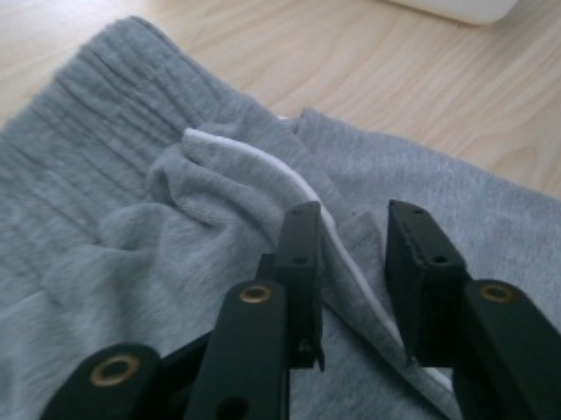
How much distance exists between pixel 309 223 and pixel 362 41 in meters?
0.18

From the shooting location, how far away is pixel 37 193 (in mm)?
160

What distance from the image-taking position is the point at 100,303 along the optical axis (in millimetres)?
136

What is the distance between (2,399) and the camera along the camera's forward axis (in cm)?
10.8

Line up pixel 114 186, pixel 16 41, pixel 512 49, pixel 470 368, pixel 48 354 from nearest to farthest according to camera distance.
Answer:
pixel 470 368, pixel 48 354, pixel 114 186, pixel 16 41, pixel 512 49

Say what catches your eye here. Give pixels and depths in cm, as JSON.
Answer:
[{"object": "ribbed waistband", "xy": [76, 130], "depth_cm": 17.5}]

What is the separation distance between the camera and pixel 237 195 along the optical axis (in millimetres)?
162

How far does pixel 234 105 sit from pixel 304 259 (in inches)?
4.71

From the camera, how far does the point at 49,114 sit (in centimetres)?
17.4

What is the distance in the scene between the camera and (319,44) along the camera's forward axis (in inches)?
8.81

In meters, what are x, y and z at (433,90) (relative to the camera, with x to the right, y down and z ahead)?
(0.093, -0.073, 0.222)

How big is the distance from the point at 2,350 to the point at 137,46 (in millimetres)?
133

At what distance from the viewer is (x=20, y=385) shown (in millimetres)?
107

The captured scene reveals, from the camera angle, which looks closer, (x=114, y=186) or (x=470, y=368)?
(x=470, y=368)

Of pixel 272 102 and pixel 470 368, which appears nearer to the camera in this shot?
pixel 470 368

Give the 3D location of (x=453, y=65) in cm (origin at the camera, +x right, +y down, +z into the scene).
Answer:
(11.1, -9.3, 23.3)

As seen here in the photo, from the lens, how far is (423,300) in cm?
7.4

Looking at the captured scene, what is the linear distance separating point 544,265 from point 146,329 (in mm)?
180
